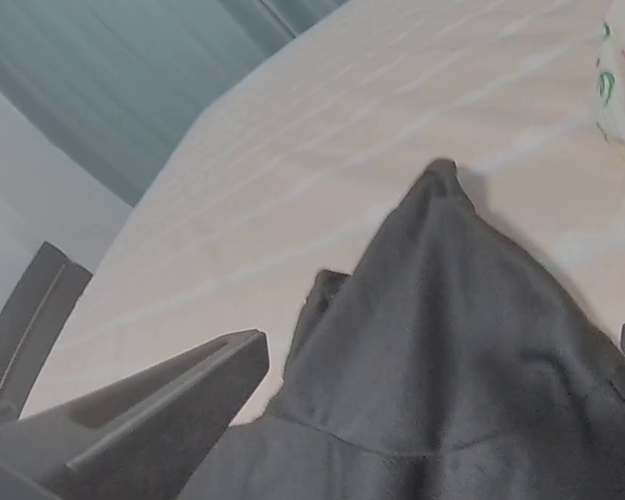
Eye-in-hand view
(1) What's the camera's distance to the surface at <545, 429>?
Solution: The camera is 11.4 cm from the surface at <545, 429>.
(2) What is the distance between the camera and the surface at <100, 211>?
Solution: I'd estimate 235.5 cm.
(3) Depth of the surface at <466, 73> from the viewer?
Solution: Around 26.8 cm.
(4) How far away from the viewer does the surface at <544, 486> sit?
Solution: Depth: 10.7 cm.
